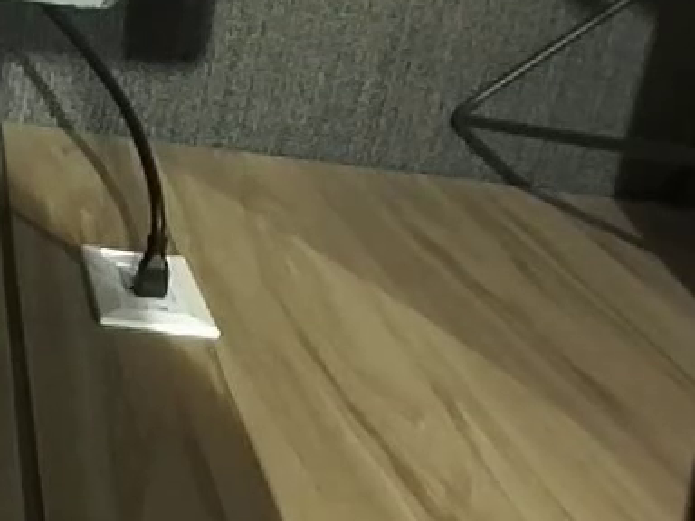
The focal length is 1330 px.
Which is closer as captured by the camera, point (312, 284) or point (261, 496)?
point (261, 496)

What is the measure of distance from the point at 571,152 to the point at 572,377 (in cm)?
51.0

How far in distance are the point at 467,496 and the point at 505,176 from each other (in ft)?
2.313

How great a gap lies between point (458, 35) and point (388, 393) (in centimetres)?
58.7

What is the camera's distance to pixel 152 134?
4.312 feet

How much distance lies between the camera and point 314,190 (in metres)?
1.265

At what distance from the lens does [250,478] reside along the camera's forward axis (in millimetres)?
710

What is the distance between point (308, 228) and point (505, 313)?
194 millimetres

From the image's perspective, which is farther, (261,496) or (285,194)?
(285,194)

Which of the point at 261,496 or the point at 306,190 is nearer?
the point at 261,496

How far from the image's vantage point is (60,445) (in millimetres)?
698

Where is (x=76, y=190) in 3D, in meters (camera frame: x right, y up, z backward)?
(-0.230, 0.061, -1.119)

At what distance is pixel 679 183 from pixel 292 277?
575 mm

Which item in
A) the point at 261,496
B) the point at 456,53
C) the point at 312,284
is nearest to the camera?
the point at 261,496

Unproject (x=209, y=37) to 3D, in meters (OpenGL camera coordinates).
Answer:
(-0.135, 0.215, -1.296)

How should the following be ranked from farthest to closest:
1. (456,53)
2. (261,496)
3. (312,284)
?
(456,53), (312,284), (261,496)

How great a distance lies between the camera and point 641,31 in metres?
1.387

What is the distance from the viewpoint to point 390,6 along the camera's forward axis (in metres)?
1.330

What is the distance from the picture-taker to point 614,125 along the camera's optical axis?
1415mm

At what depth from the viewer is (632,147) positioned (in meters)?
1.414

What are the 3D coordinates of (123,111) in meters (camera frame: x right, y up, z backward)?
(-0.199, 0.134, -1.181)

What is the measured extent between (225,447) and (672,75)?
81.9 cm

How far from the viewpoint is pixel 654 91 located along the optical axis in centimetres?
140.9
